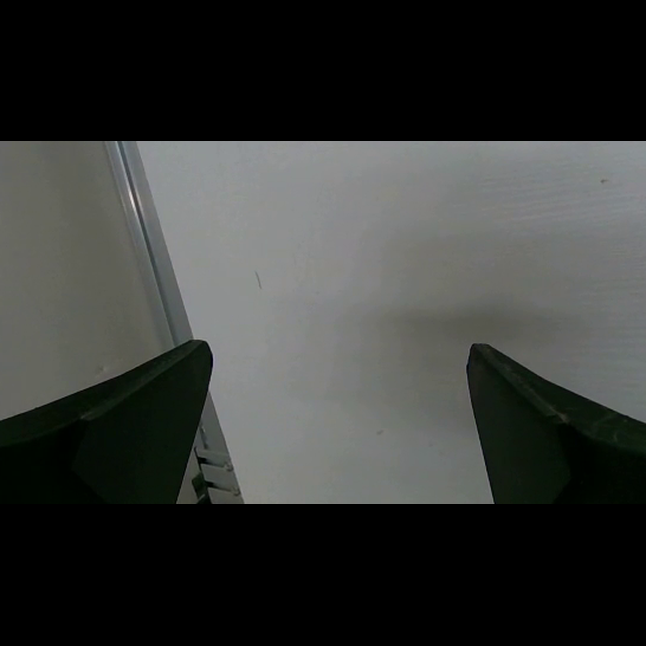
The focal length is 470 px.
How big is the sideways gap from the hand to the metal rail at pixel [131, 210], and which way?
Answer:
left 7.4 in
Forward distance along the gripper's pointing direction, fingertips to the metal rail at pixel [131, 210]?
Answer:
~8.9 in
